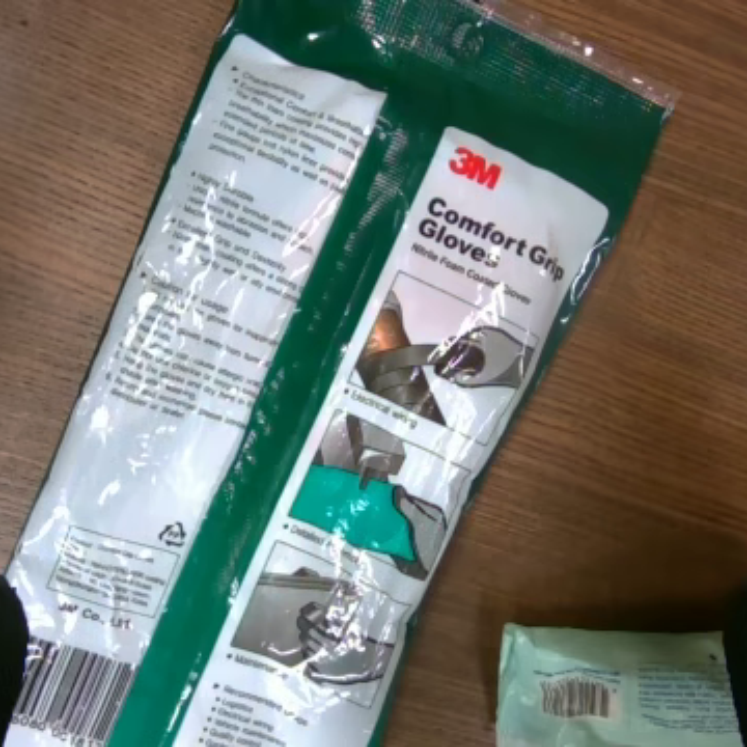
Suppose the picture is spun 180°: on which side of the barcode at (575, 696) does the pack at (420, 137) land, right or left?
=> Right.
Measuring how far the pack at (420, 137) is from the barcode at (575, 696), with the tape's end hooked on the barcode at (575, 696), which way does the tape run across the photo: left or right?
=> Left.
